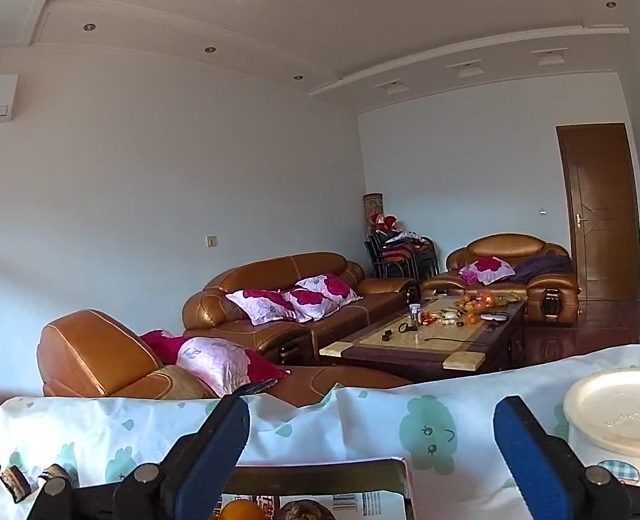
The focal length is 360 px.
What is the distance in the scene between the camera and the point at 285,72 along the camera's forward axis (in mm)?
3533

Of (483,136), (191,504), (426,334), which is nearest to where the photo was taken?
(191,504)

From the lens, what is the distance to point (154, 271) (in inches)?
99.92

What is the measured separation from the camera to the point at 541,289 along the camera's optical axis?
8.958 feet

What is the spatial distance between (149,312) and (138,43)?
88.80 inches

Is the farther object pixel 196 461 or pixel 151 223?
pixel 151 223

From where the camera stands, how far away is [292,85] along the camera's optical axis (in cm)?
385.1

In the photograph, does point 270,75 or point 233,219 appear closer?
point 233,219

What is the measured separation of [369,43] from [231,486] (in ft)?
12.427

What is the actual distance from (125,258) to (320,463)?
257.6 centimetres

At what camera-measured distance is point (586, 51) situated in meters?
2.571

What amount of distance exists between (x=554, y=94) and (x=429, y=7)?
6.776 feet

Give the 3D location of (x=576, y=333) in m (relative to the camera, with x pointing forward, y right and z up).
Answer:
(2.505, 2.248, -0.595)

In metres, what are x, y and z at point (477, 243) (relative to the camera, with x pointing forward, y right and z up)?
(3.770, 1.767, 0.221)

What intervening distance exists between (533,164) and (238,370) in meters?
3.950

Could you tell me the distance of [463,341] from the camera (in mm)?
1520

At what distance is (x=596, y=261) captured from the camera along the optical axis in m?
3.233

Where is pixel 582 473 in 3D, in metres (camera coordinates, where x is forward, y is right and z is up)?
(0.057, 0.062, -0.051)

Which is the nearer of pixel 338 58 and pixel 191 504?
pixel 191 504

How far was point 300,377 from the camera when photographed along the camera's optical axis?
1514mm

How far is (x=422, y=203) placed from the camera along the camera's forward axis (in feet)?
14.589

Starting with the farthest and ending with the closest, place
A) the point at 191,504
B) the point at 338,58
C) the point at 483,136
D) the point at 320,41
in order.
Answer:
the point at 483,136 > the point at 338,58 > the point at 320,41 > the point at 191,504

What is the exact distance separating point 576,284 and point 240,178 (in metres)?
3.255
